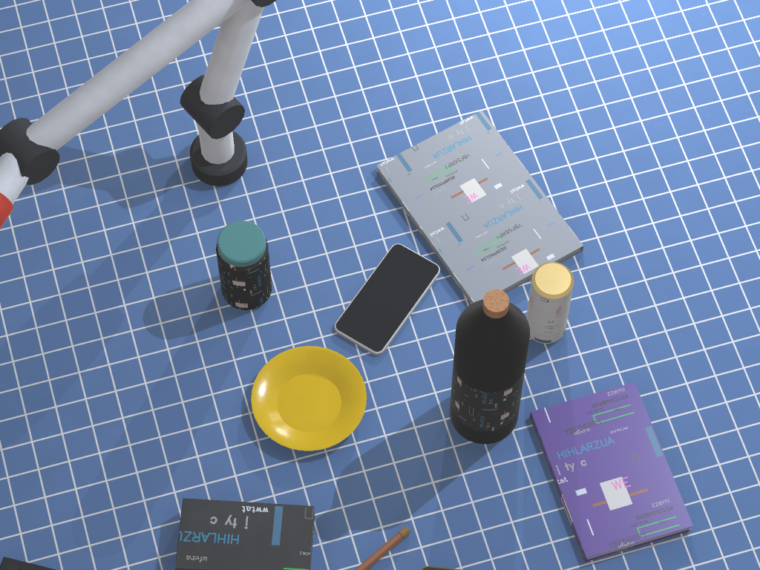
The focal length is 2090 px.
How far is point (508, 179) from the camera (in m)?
2.833
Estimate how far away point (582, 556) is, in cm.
259.2
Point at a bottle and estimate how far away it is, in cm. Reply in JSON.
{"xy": [488, 368], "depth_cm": 247.1}
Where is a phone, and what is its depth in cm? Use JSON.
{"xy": [387, 299], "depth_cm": 275.4}
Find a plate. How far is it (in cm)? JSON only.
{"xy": [309, 398], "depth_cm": 269.2}
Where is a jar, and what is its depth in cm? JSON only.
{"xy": [243, 265], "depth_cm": 264.6}
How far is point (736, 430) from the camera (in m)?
2.675
